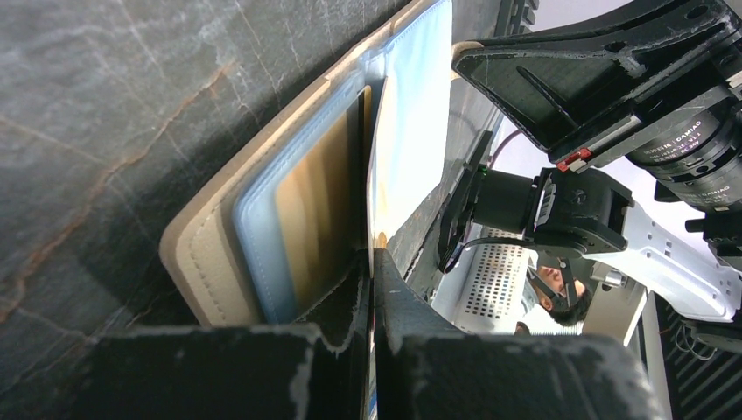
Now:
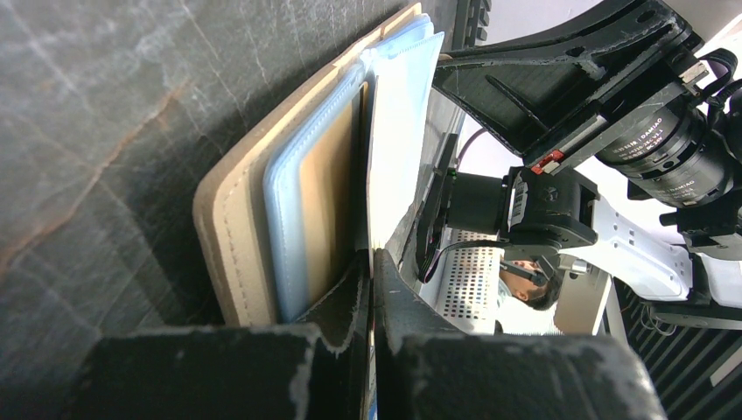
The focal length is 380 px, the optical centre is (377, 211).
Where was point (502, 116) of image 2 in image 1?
[531, 110]
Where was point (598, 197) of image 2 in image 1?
[631, 204]
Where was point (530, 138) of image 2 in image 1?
[558, 134]
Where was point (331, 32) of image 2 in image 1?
[361, 26]
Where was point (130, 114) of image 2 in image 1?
[191, 83]
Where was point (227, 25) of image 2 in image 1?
[269, 18]
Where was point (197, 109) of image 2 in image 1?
[240, 84]
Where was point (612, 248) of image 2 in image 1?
[645, 258]
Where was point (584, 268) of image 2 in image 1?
[618, 280]
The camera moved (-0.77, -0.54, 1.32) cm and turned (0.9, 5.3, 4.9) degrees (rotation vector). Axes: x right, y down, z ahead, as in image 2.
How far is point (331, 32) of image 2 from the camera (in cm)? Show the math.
In image 1: (361, 26)
Lens distortion: small
Corrected for the turn = (361, 26) rotated by (-0.9, -5.3, -4.9) degrees = (310, 35)
Shift in x = 310 - 331 = -21 px
Pixels from centre = 310 - 377 = -67 px
Depth = (focal length * move right - pixels from centre * move ahead) / shift = (380 * (-0.77) - (-67) * 1.32) / (-21) = (-292.6 - (-88.44)) / (-21) = -204.16 / (-21) = 9.7 cm
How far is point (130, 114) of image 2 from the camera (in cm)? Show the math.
In image 1: (191, 83)
Lens distortion: small
Corrected for the turn = (191, 83) rotated by (-0.9, -5.3, -4.9) degrees = (136, 102)
Shift in y = 102 - 114 = -12 px
Pixels from centre = 102 - 211 = -109 px
Depth = (focal length * move down - pixels from centre * move ahead) / shift = (380 * (-0.54) - (-109) * 1.32) / (-12) = (-205.2 - (-143.88)) / (-12) = -61.32 / (-12) = 5.1 cm
